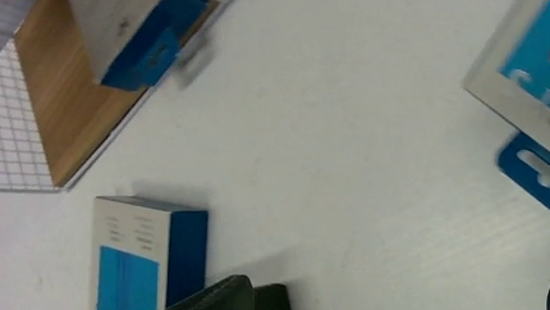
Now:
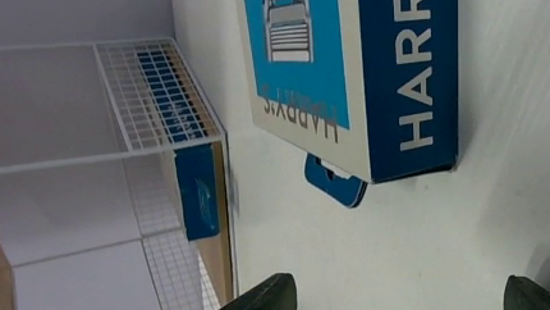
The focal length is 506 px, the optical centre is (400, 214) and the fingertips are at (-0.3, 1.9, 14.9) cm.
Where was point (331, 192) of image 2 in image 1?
[538, 196]
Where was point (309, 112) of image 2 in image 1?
out of view
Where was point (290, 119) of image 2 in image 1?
out of view
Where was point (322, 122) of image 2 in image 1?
out of view
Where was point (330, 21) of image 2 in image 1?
out of view
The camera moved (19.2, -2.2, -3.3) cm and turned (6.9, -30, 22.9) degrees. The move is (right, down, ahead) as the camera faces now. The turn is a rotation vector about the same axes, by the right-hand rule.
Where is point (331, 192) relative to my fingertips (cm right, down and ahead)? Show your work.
Match in image 1: (538, 196)
Lens distortion: small
Without the rotation = (538, 196) rotated by (-6.9, 30, -22.9) degrees = (885, 125)
Disparity in x = 885 - 331 = 554 px
Pixels from centre = 885 - 400 = 485 px
Depth = (focal length * move right - pixels from centre * move ahead) / disparity = (506 * 19.2 - 485 * (-3.3)) / 554 = (9715.2 - (-1600.5)) / 554 = 11315.7 / 554 = 20.4 cm
Right of the camera = (x - centre x) * depth / focal length = (331 - 400) * 20.4 / 506 = -2.8 cm
Down from the camera = (y - centre y) * depth / focal length = (192 - 214) * 20.4 / 506 = -0.9 cm
Offset = (right, down, depth) - fingertips = (-2.8, -0.9, 20.4) - (-0.3, 1.9, 14.9) = (-2.5, -2.8, 5.5) cm
Is that point where the fingertips would close? no
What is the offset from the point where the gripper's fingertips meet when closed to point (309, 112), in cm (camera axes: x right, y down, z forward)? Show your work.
Match in image 1: out of view, so can't triangulate
Estimated depth ~ 18.0 cm
Right of the camera = (x - centre x) * depth / focal length = (309 - 400) * 18.0 / 506 = -3.2 cm
Down from the camera = (y - centre y) * depth / focal length = (112 - 214) * 18.0 / 506 = -3.6 cm
Offset = (right, down, depth) - fingertips = (-3.2, -3.6, 18.0) - (-0.3, 1.9, 14.9) = (-2.9, -5.5, 3.1) cm
Is that point where the fingertips would close? no
